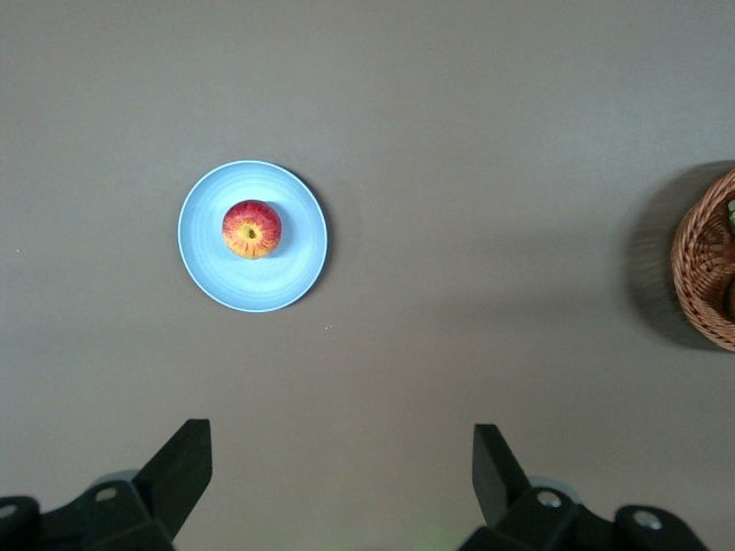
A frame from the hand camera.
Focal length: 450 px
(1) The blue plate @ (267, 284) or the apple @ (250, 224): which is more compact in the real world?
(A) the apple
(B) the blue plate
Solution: A
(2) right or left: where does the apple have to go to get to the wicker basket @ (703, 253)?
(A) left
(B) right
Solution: B
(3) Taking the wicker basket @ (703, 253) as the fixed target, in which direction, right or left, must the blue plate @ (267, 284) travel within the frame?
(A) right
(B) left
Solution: A
